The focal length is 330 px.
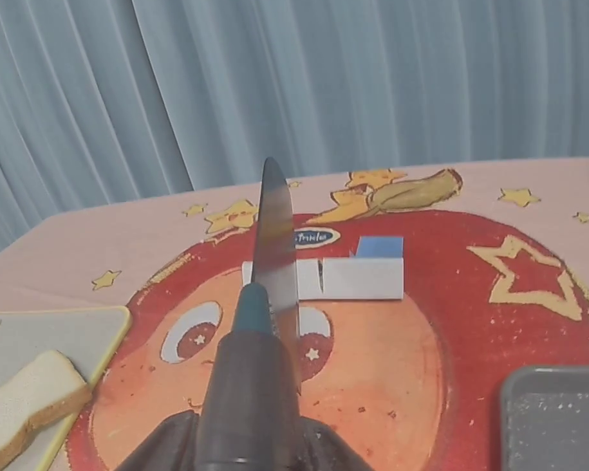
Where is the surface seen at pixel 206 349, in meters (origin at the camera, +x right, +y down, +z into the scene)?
(-0.058, 0.077, 0.210)

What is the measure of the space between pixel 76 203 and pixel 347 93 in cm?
122.3

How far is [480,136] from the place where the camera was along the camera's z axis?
787 mm

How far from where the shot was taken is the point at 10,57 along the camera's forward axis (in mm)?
976

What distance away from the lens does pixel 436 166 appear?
0.39 m

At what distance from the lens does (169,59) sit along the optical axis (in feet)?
2.77

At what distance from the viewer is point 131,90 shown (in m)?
0.92

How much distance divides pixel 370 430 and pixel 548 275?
0.17m

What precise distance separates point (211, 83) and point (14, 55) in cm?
89.2

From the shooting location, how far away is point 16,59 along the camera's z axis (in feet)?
3.13

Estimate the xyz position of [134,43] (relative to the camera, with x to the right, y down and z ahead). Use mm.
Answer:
(-458, -580, 844)

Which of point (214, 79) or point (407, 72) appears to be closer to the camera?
point (407, 72)

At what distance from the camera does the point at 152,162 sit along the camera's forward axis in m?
1.07

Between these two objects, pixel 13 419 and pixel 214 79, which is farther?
pixel 214 79

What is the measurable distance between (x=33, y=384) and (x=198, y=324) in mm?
129

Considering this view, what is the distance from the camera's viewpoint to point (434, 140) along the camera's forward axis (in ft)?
2.71

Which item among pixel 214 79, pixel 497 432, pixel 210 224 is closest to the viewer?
pixel 497 432

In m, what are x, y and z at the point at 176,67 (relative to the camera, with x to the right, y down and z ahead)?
(-0.327, -0.487, 0.860)

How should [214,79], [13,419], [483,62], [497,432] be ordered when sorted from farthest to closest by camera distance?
[214,79] > [483,62] > [13,419] > [497,432]

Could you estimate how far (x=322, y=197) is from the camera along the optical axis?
0.38 meters

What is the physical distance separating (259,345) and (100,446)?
0.508 ft

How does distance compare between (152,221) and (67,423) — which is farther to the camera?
(152,221)

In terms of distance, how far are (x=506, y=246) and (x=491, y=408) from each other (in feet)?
0.47
